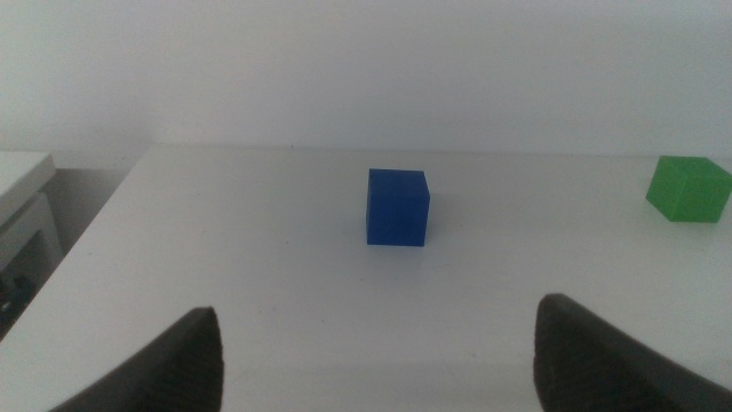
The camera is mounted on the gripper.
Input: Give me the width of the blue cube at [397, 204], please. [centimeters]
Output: 5.2cm
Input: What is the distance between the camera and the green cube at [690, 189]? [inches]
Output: 19.8in
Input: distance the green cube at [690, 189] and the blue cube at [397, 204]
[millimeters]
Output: 294mm
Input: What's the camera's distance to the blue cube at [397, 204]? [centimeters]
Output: 43.8cm
